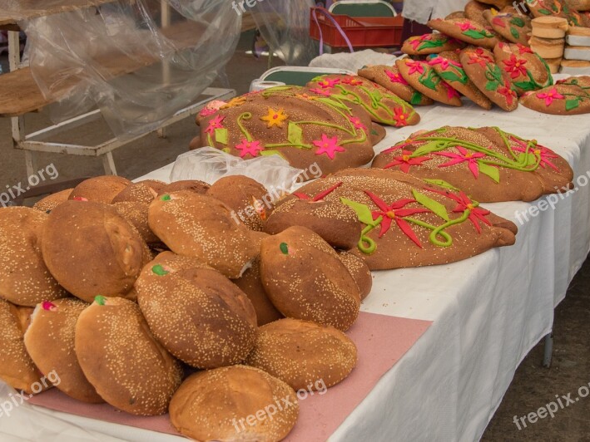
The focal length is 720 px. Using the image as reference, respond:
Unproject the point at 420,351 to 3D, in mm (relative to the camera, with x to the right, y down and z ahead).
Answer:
(236, 244, 1341)

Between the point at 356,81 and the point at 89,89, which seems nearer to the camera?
the point at 356,81

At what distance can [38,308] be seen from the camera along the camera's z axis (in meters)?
1.13

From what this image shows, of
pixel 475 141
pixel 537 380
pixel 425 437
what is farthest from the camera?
pixel 537 380

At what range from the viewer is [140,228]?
51.3 inches

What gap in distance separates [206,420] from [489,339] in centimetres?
96

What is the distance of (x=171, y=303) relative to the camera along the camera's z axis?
108 cm

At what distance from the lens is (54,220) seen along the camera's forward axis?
1.18m

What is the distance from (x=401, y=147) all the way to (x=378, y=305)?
839 millimetres

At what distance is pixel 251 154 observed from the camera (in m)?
2.13

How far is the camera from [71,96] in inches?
142

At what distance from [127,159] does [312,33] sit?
1795 millimetres

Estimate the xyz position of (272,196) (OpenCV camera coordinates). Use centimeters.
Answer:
(-5, -6, 169)

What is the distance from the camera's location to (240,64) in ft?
26.1

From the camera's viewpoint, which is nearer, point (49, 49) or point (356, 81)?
point (356, 81)

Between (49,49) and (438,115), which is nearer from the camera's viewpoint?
(438,115)

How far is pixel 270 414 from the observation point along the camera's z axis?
1036 millimetres

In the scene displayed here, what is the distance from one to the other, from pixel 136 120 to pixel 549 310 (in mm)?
2598

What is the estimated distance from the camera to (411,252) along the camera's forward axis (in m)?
1.64

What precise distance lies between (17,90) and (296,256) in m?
2.97

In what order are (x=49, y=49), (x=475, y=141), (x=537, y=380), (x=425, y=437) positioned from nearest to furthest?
(x=425, y=437), (x=475, y=141), (x=537, y=380), (x=49, y=49)

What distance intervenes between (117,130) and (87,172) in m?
1.30

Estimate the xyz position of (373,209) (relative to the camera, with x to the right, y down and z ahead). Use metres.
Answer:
(0.18, -0.03, 1.69)
